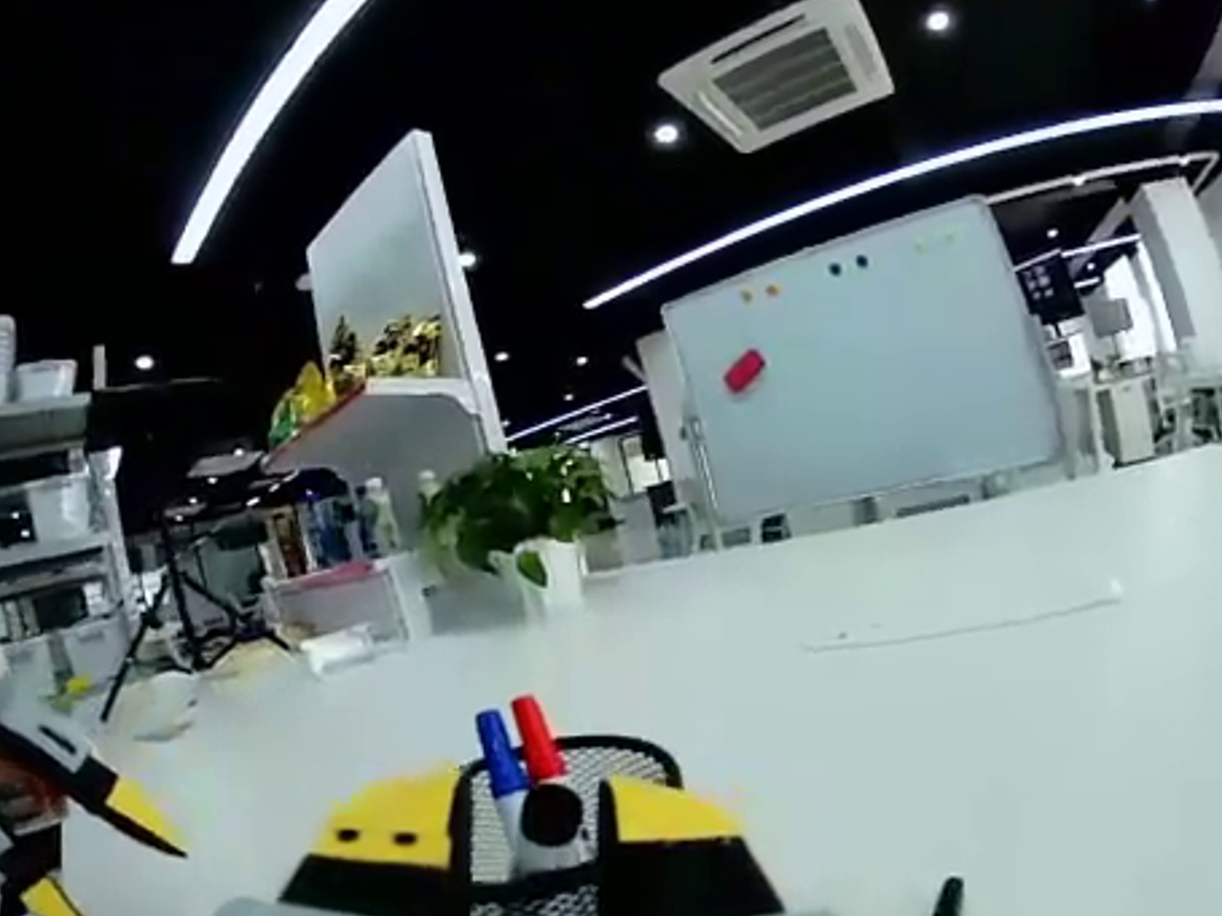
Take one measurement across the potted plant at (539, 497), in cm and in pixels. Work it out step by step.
Physical span ≈ 27.7 cm
Edges: (489, 572), (574, 448)
Span in pixels = sqrt((574 - 489)^2 + (572 - 448)^2) = 150 px
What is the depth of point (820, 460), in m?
1.203
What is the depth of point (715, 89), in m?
1.832
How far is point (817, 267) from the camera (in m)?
1.111
